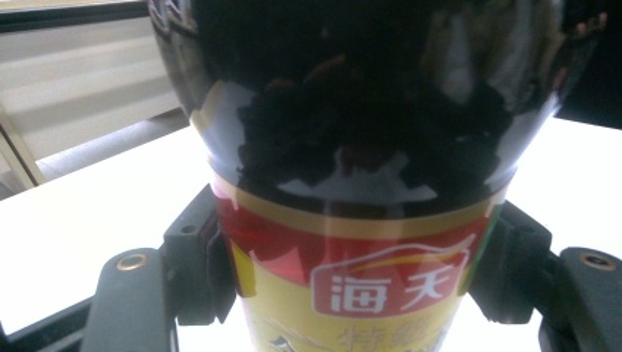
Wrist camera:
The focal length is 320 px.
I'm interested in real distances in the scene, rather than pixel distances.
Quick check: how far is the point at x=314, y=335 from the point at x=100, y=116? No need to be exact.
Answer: 1.47 m
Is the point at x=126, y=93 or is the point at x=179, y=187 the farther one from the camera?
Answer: the point at x=126, y=93
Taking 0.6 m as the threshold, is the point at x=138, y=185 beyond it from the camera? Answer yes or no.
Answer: no
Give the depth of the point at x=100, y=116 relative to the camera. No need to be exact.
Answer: 1.25 m
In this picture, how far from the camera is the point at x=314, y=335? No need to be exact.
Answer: 0.07 m
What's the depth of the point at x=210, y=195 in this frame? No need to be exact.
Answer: 0.09 m
